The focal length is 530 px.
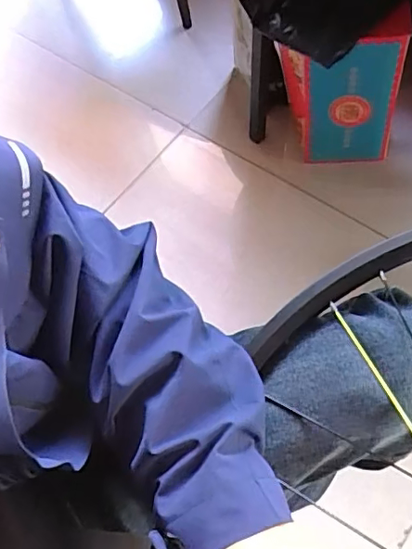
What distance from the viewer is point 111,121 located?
51.49 inches

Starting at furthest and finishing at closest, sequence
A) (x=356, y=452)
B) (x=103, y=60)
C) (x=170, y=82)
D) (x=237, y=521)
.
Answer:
(x=103, y=60), (x=170, y=82), (x=356, y=452), (x=237, y=521)

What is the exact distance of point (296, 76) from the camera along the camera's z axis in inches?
35.32

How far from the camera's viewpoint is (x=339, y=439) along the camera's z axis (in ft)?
1.24

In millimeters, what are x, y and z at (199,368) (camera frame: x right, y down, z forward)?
(-3, 63, 357)

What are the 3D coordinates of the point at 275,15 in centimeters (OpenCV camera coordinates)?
(10.6, -38.8, 80.3)

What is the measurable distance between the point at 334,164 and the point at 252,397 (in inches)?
30.26

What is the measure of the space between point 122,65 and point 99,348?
3.891ft

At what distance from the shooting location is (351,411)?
1.232ft

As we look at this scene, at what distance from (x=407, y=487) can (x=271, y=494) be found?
527mm

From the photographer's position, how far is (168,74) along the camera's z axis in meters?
1.31

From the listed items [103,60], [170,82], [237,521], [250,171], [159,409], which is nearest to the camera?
[237,521]

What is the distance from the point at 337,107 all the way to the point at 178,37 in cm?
55.6

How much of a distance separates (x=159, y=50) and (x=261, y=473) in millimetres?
1189

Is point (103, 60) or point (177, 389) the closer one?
point (177, 389)

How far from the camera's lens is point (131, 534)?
1.426 ft

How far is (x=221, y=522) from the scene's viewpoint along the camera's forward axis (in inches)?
12.21

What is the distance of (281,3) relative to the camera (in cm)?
82.7

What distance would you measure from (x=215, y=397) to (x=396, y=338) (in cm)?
14.1

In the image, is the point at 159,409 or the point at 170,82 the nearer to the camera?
the point at 159,409

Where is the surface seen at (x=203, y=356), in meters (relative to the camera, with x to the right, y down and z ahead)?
(-0.001, 0.057, 0.368)

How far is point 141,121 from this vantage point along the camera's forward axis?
4.119 ft

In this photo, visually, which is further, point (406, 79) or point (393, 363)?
point (406, 79)
